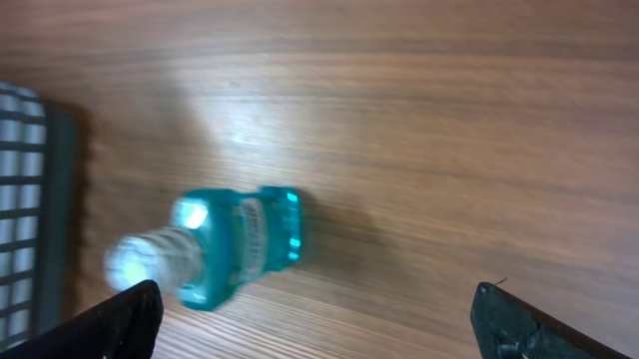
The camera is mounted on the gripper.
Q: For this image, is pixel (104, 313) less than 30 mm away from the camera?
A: no
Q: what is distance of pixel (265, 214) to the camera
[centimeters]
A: 23.8 cm
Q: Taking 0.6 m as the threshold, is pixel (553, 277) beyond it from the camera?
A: no
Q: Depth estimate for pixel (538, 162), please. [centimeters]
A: 24.9 cm
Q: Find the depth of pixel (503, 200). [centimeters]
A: 25.6 cm
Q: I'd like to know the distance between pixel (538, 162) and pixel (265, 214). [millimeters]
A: 214 mm
